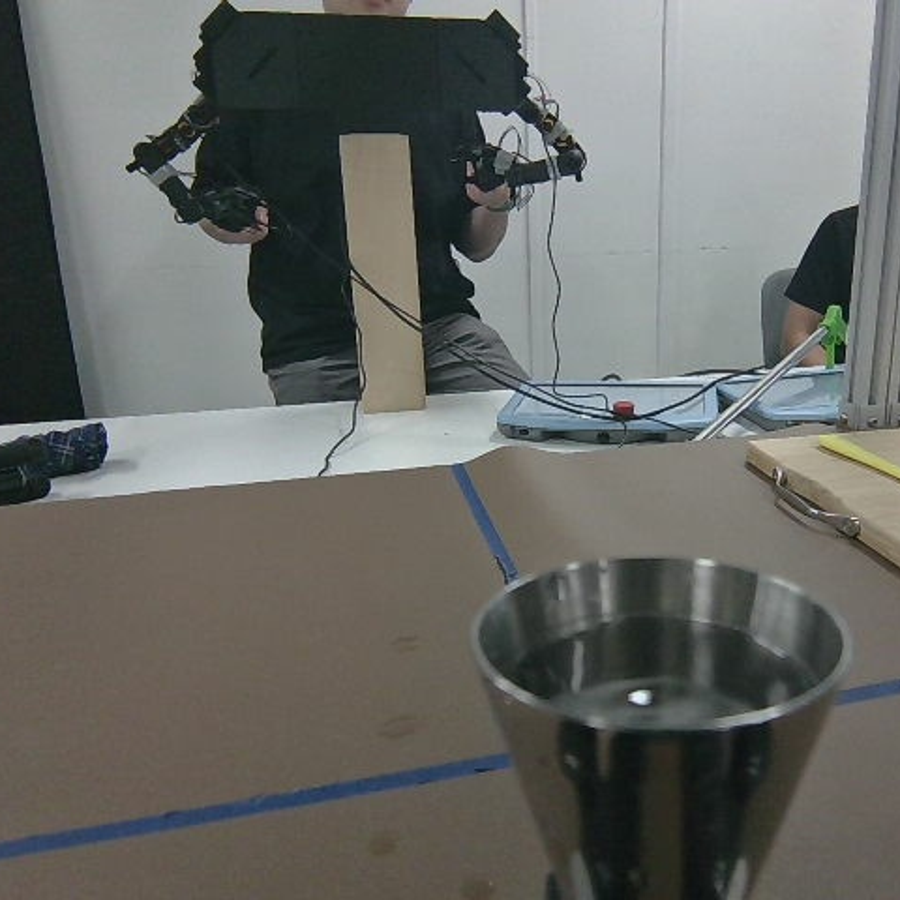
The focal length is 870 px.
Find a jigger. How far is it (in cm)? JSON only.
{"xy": [660, 689], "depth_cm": 22.1}
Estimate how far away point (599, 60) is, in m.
2.516
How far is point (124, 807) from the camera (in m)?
0.338
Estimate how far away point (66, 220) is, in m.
2.231
